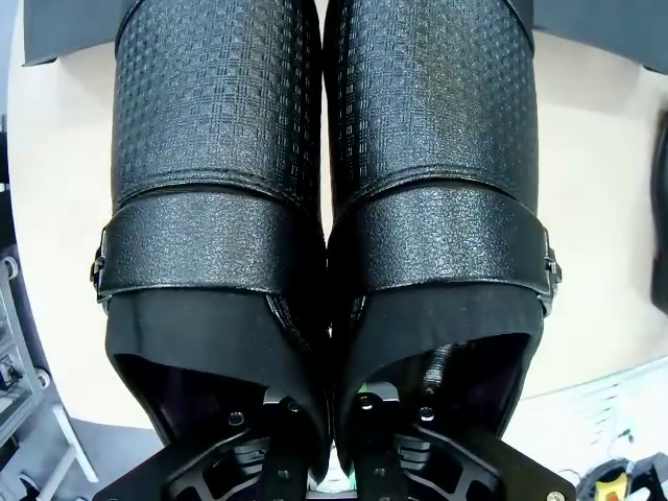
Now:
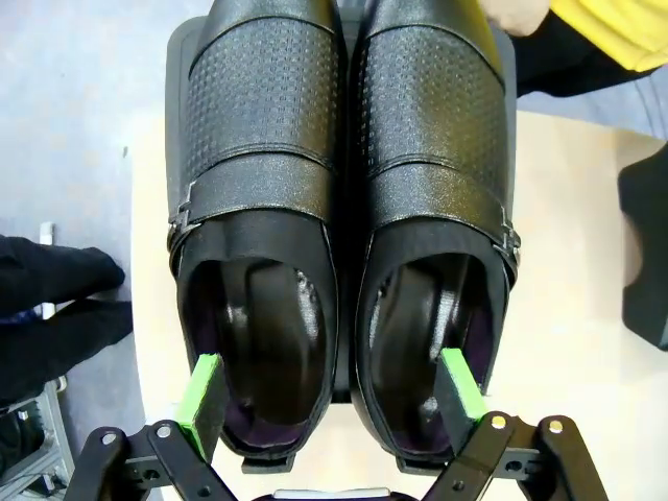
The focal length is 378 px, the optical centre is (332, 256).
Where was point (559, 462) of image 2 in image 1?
on the gripper
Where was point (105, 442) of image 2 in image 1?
on the gripper
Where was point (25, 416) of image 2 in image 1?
out of view
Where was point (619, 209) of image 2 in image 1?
out of view
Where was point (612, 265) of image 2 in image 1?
out of view
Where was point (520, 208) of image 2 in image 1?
out of view
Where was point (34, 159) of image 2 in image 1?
out of view
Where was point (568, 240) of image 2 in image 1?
out of view
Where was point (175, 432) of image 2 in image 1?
on the gripper
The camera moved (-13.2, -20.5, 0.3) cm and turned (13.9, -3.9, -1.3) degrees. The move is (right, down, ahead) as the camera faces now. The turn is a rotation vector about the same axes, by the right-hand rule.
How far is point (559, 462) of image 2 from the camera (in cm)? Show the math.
In image 1: it moves with the camera, so can't triangulate
Depth by eye ≈ 7.4 cm
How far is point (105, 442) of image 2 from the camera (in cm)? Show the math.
In image 1: it moves with the camera, so can't triangulate
Depth by eye ≈ 8.4 cm
